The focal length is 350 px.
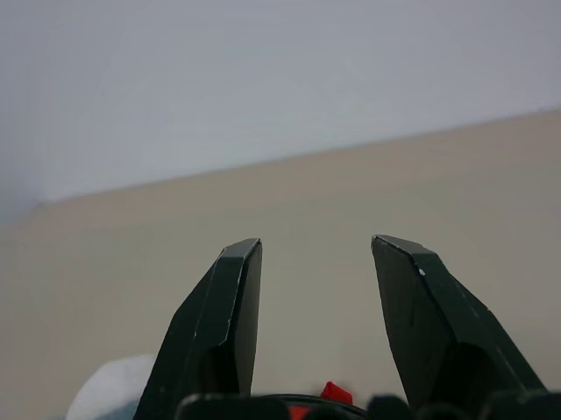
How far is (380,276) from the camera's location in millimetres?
95

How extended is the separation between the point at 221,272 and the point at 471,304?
50 mm

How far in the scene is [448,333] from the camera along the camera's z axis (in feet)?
0.200

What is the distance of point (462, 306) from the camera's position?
64mm

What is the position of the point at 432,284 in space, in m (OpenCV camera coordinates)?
(0.031, 0.015, 0.069)

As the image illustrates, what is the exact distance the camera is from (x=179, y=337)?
61 millimetres

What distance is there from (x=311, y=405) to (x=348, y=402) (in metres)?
0.024

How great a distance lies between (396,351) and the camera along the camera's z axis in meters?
0.083

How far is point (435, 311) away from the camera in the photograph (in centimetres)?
6.4

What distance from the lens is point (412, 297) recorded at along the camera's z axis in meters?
0.073

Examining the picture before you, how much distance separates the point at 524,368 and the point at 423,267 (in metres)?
0.024

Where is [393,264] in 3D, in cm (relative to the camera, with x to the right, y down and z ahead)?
(2.9, 1.4, 8.5)

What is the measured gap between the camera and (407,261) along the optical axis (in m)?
0.076

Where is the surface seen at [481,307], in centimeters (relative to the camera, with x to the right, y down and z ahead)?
(3.9, 1.9, 6.5)

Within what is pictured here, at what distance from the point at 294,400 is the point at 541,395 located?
0.696 ft

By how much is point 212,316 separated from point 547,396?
53 mm

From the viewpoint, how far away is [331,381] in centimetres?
23.9

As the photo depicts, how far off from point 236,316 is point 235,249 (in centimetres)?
2.3
